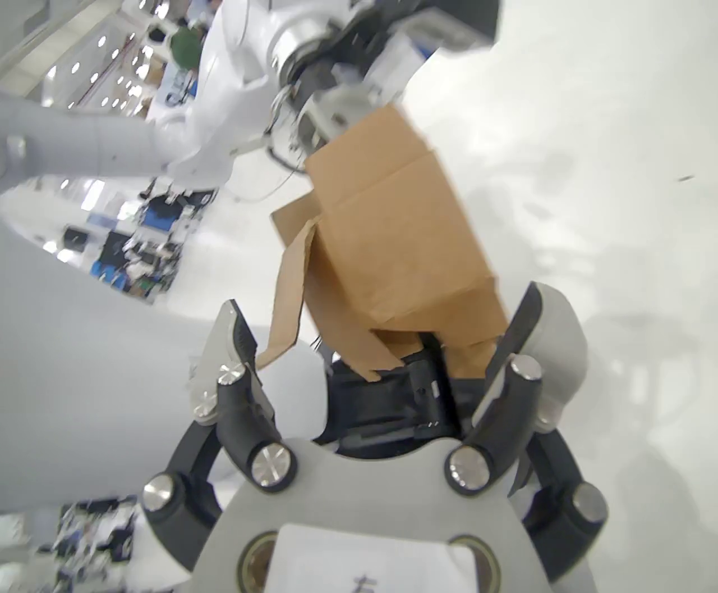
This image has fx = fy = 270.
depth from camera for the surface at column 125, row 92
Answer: 424.1 centimeters
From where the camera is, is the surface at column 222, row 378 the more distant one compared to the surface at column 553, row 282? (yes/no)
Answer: no
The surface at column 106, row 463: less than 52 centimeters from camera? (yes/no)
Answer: yes
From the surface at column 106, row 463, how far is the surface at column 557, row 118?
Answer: 60.3 centimeters
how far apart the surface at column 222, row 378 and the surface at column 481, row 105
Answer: 49.9 centimeters
